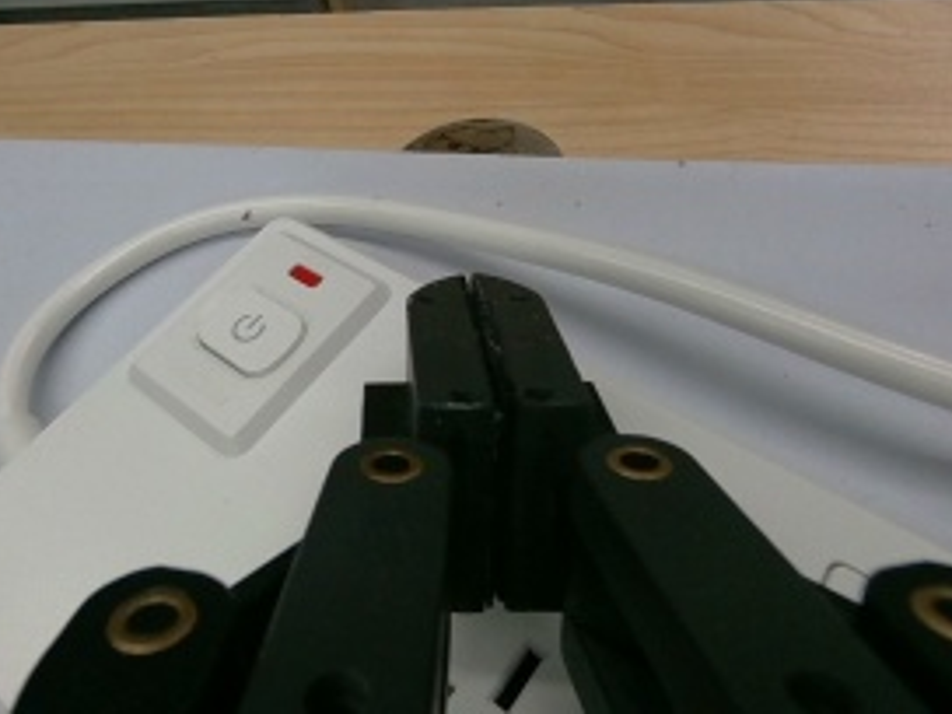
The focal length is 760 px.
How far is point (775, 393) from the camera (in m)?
0.13
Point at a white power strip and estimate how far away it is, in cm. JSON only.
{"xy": [173, 474], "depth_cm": 11.3}
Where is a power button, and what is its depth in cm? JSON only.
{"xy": [253, 330], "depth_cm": 12.5}
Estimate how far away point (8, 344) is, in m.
0.17
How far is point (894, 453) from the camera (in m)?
0.12
